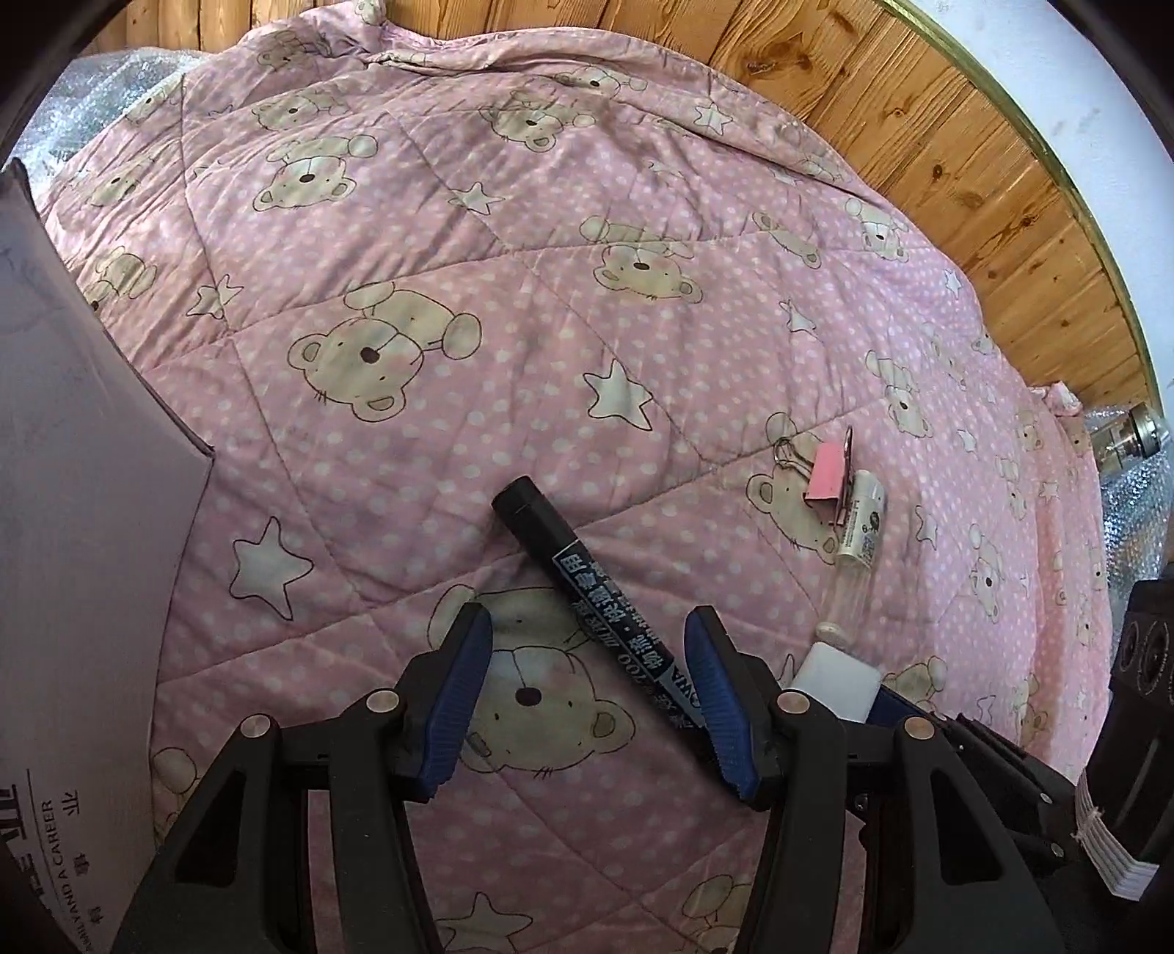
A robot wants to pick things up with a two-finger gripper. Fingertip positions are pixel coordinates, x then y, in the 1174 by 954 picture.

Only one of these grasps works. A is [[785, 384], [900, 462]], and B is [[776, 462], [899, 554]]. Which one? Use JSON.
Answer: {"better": "B", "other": "misses"}

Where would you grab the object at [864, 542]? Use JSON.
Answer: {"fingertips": [[785, 481], [897, 531]]}

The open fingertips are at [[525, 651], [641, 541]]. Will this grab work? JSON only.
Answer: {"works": true}

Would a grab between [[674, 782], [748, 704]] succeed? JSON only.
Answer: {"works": false, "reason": "misses"}

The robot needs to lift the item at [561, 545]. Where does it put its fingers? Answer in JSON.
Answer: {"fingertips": [[561, 654], [647, 579]]}

